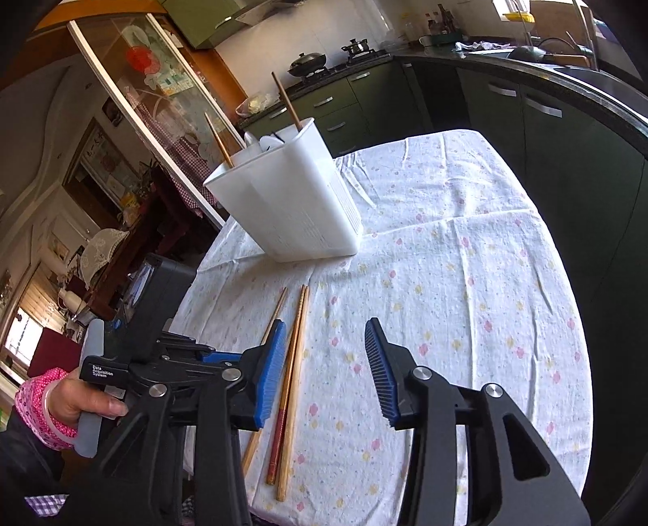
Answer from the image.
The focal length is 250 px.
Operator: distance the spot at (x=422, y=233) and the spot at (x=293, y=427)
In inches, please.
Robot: 9.5 in
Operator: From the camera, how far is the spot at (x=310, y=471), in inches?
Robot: 6.3 in
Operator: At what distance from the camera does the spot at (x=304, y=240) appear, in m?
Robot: 0.300 m
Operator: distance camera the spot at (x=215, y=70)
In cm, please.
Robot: 148.4 cm
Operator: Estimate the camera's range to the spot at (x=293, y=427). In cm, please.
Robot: 19.3 cm
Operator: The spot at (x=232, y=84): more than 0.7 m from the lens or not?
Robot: Yes
